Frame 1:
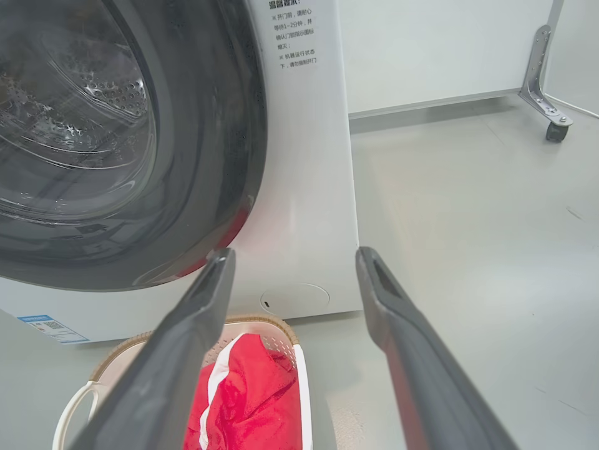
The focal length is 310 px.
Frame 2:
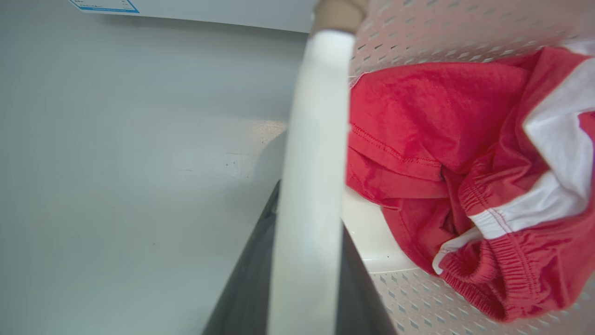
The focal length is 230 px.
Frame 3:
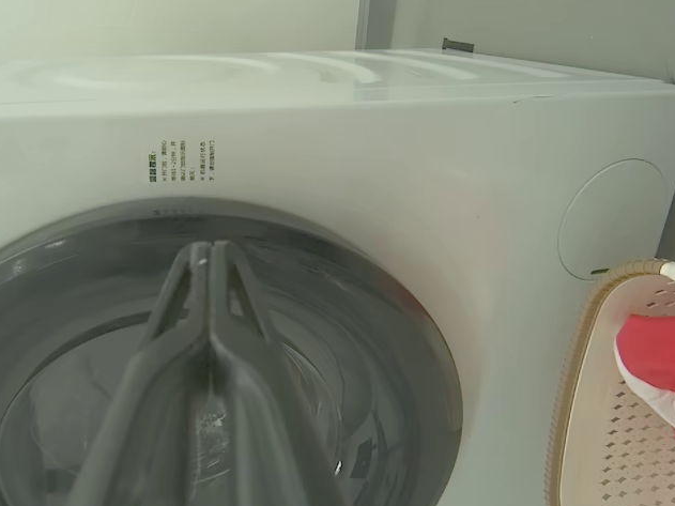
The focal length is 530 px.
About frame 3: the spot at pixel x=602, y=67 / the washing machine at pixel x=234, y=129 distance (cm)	44.5
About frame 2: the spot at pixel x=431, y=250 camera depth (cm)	19.4
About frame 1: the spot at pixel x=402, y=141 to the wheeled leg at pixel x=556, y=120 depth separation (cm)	19.8
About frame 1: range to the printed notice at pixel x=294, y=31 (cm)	25.9
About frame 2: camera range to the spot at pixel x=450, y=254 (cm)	18.0
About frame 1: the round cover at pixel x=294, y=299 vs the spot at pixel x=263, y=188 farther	round cover at pixel x=294, y=299
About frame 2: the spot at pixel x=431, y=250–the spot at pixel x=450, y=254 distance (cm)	1.6
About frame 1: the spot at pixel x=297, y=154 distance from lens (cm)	33.1
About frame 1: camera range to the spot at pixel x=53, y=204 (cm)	38.3
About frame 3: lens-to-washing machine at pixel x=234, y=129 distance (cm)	37.9
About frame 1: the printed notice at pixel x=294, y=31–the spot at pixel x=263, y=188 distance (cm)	15.6
